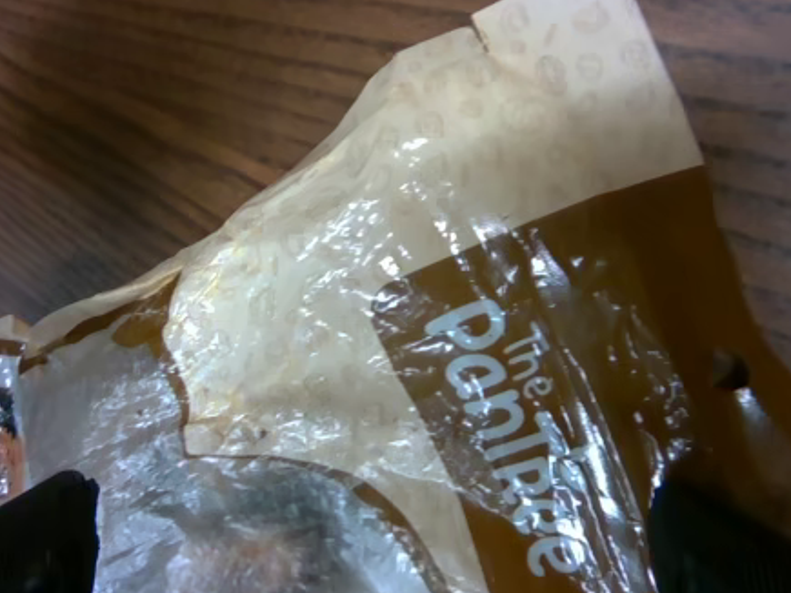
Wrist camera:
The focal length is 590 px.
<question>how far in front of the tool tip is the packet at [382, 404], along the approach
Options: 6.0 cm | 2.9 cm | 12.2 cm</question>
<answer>2.9 cm</answer>
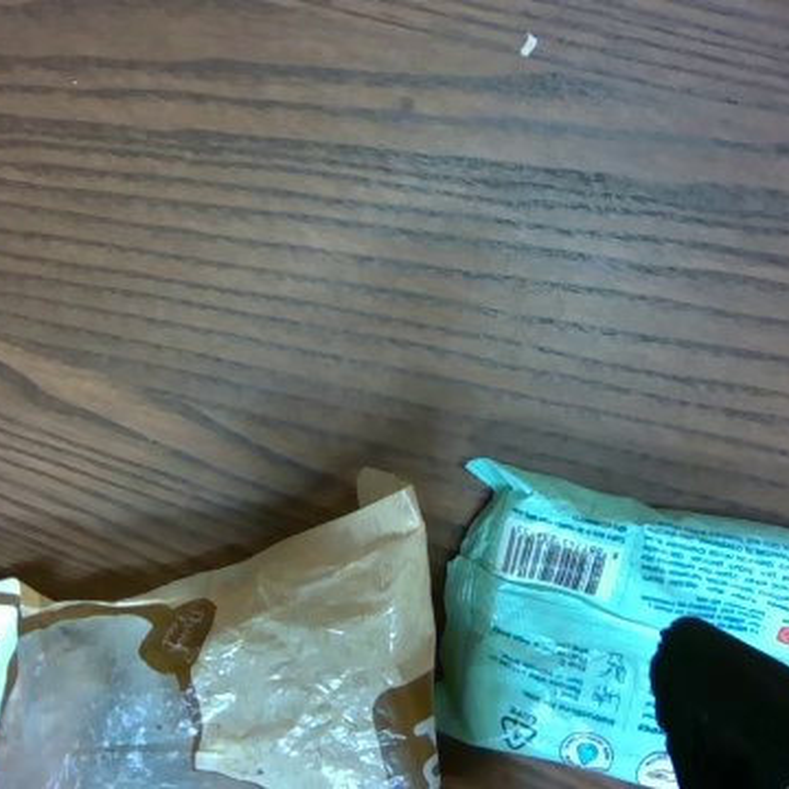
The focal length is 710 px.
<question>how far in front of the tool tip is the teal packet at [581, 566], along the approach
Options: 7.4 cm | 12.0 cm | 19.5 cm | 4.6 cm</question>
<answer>7.4 cm</answer>
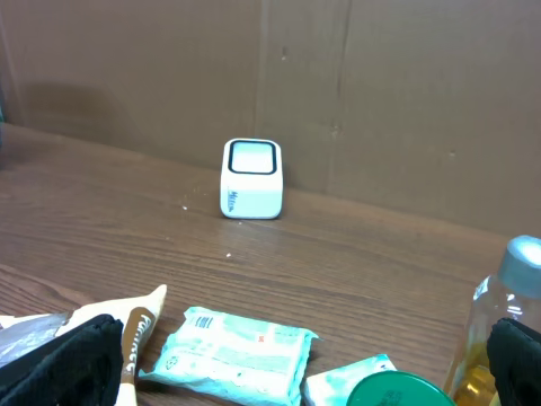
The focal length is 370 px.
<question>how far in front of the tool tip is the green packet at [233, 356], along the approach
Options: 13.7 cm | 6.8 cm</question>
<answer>13.7 cm</answer>
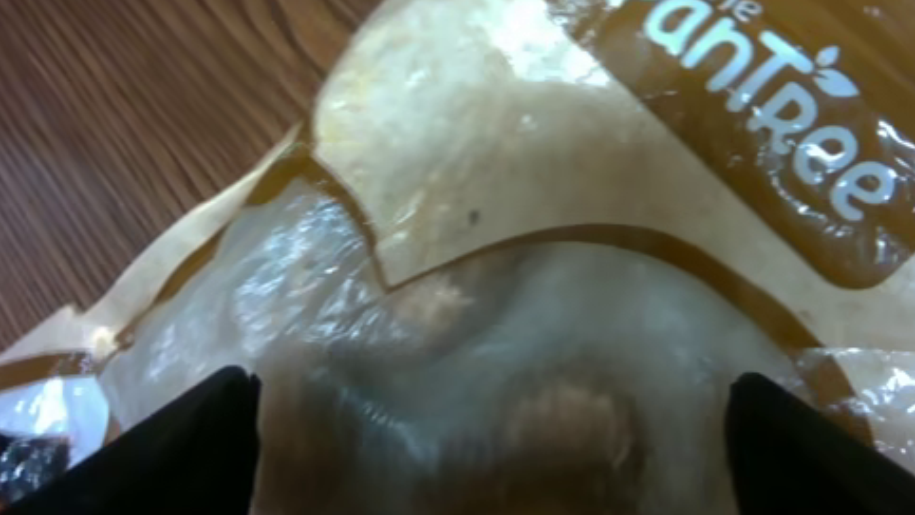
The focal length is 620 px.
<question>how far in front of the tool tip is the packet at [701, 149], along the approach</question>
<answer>2.1 cm</answer>
